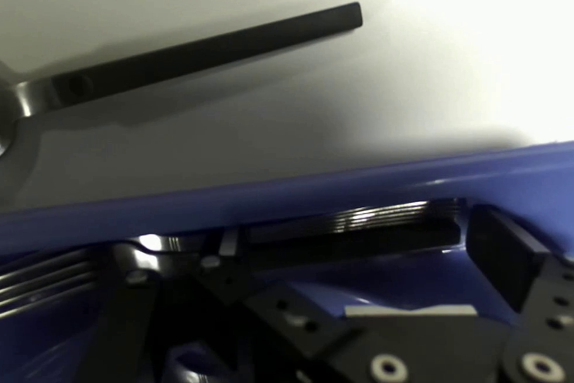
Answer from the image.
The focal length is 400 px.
The z-distance from the camera to the black handle @ (104, 80) is 15 cm.
The longest measurement of the black handle @ (104, 80) is around 12 cm.
